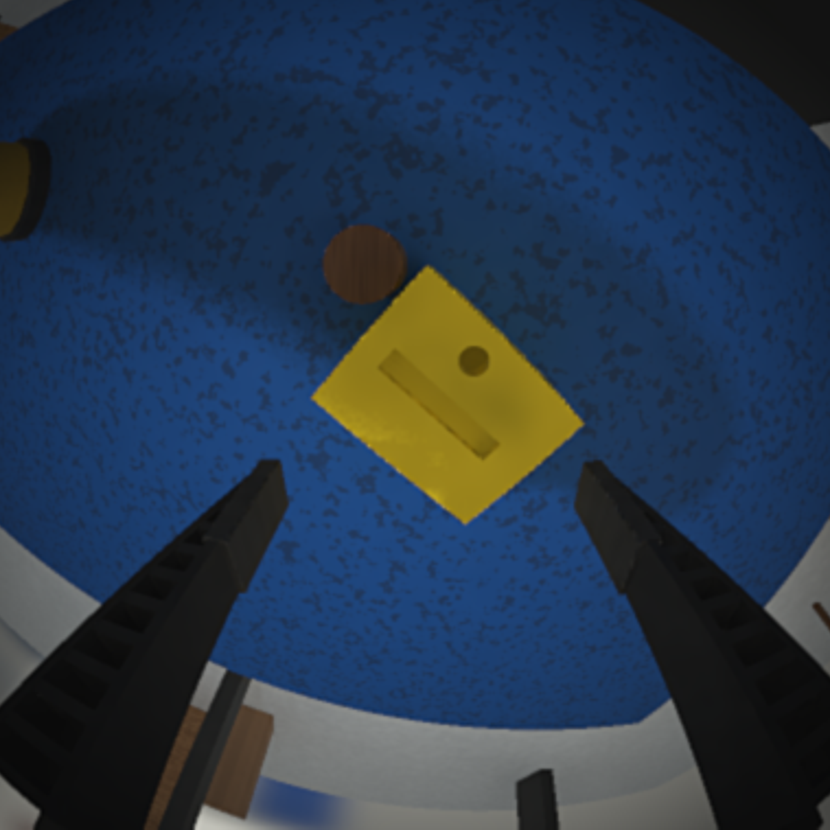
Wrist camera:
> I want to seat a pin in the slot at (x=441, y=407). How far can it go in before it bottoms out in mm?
5 millimetres
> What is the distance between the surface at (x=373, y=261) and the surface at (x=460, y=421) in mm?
78 millimetres
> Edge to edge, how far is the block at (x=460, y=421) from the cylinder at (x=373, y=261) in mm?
5 millimetres
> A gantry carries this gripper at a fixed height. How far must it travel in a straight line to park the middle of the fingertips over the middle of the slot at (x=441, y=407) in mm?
17 millimetres
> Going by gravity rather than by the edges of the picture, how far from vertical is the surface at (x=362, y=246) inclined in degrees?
90°
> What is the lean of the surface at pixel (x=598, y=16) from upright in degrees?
90°
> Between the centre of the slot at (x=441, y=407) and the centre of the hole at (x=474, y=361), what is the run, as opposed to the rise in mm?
21 millimetres
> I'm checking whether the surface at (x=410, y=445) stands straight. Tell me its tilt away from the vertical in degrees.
90°
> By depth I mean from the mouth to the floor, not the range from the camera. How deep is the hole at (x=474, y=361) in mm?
11 millimetres
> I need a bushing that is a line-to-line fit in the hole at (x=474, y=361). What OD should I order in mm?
11 millimetres
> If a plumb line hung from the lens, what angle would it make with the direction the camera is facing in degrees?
22°
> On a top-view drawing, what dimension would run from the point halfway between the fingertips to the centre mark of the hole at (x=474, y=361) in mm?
38 millimetres
